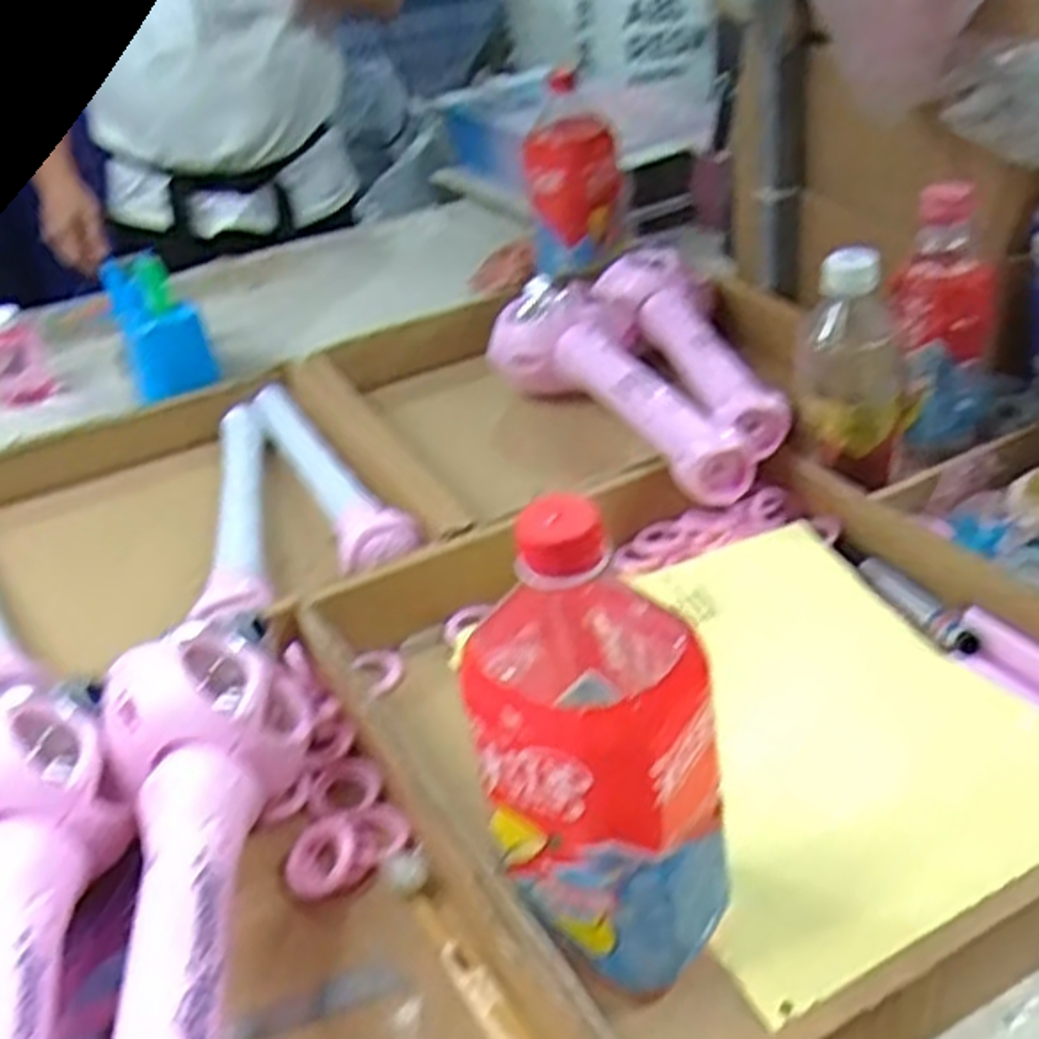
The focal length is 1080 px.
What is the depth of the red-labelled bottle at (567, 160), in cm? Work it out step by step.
Opposite edges: (559, 66), (587, 275)
Actual span ≈ 21.1 cm
Span in the image = √((587 − 559)² + (275 − 66)²) = 211 px
Depth = focal length × actual span ÷ span in the image = 1080 × 21.1 ÷ 211 = 108.0 cm
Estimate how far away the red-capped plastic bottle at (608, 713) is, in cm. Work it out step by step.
Opposite edges: (543, 494), (654, 993)
Actual span ≈ 20.7 cm
Span in the image = √((654 − 543)² + (993 − 494)²) = 511 px
Depth = focal length × actual span ÷ span in the image = 1080 × 20.7 ÷ 511 = 43.7 cm
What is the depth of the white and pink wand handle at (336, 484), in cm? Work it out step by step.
Opposite edges: (277, 383), (378, 566)
Actual span ≈ 15.7 cm
Span in the image = √((378 − 277)² + (566 − 383)²) = 209 px
Depth = focal length × actual span ÷ span in the image = 1080 × 15.7 ÷ 209 = 81.1 cm
